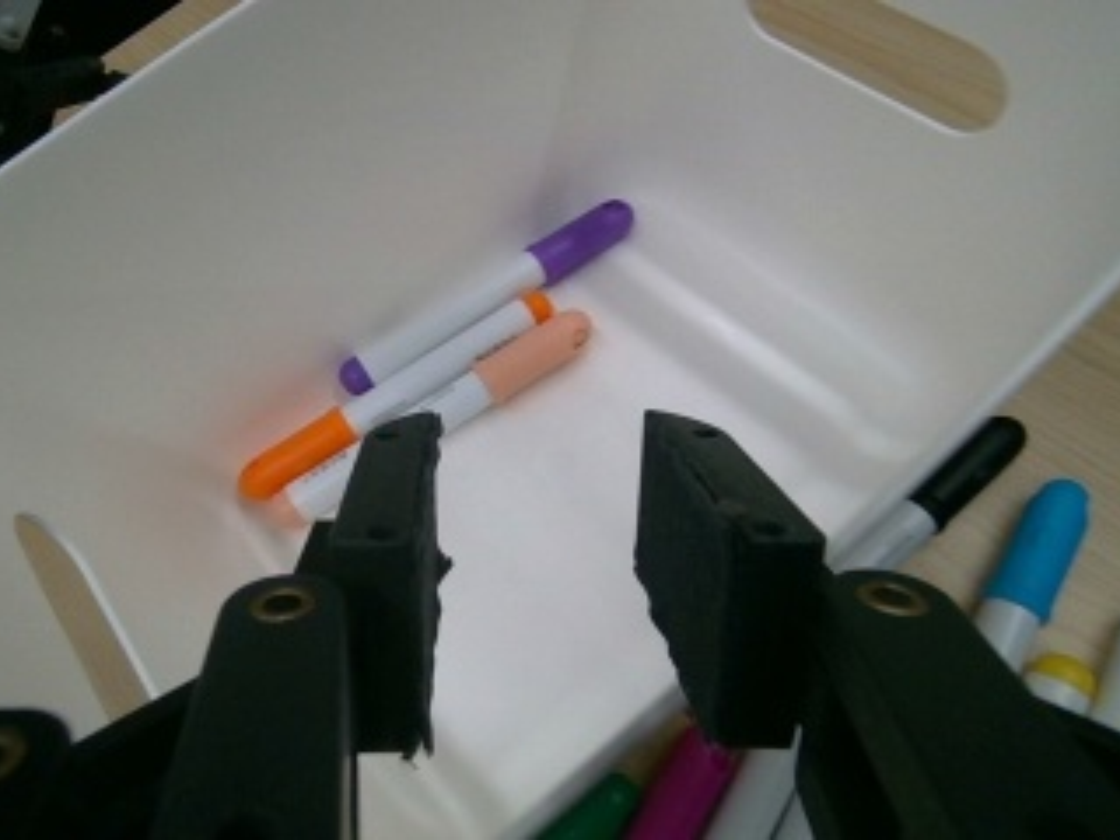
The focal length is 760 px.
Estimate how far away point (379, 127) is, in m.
0.233
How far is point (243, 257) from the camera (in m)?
0.231
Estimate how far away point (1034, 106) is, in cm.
18.3
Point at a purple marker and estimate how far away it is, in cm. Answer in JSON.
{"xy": [572, 246], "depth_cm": 29.5}
